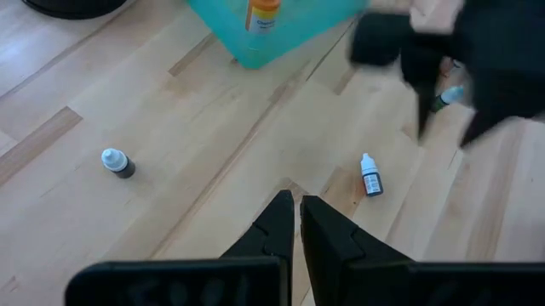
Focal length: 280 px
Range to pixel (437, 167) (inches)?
It's about 13.4 inches away.

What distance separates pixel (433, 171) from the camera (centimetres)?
33.9 centimetres or so.

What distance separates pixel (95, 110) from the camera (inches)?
Somewhere near 11.0 inches.

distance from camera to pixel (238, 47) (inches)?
Close to 12.3 inches.

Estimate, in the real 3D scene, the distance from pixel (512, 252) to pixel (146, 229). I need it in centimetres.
My estimate is 40.7 centimetres.

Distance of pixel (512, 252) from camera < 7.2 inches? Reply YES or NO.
NO

